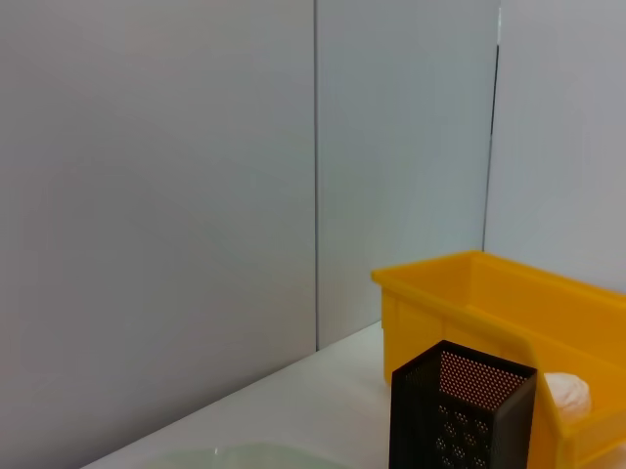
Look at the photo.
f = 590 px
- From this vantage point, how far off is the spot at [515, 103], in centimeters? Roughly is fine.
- 90 cm.
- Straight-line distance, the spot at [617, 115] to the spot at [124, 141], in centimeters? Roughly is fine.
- 68 cm.
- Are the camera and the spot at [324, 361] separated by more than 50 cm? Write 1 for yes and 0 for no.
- 1
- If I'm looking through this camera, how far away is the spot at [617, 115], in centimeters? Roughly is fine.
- 82 cm.
